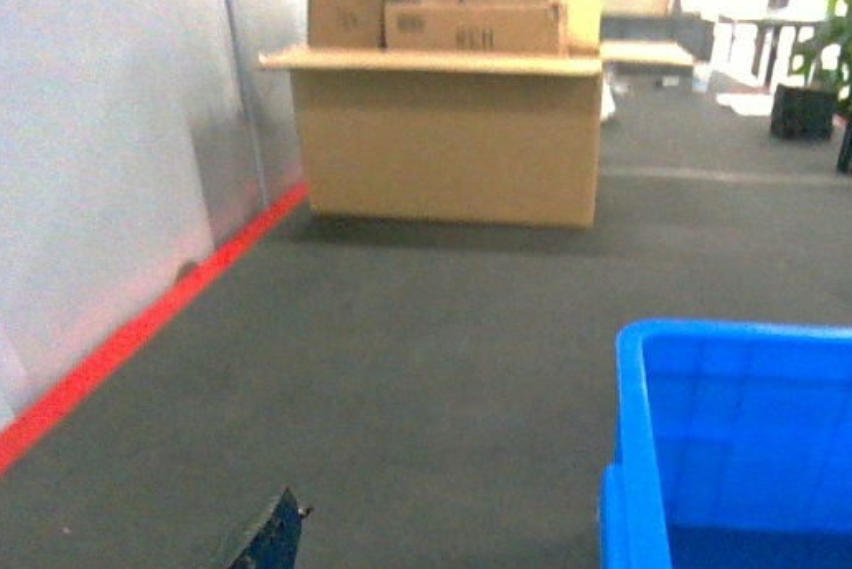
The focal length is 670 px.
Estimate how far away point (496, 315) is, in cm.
78.9
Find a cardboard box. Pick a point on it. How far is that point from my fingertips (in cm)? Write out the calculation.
Where the fingertips would meet: pixel (581, 515), depth ≈ 10.0 cm
Cardboard box: pixel (345, 15), depth ≈ 98.5 cm
Forward = object depth - fingertip depth = 98.5 - 10.0 = 88.5 cm
Right of the fingertips ≈ -27.2 cm
Down from the fingertips ≈ -54.0 cm
Straight-line distance = √(forward² + right² + down²) = √(88.5² + (-27.2)² + (-54.0)²) = 107.2 cm
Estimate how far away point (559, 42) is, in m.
0.947
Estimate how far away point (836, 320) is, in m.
0.801
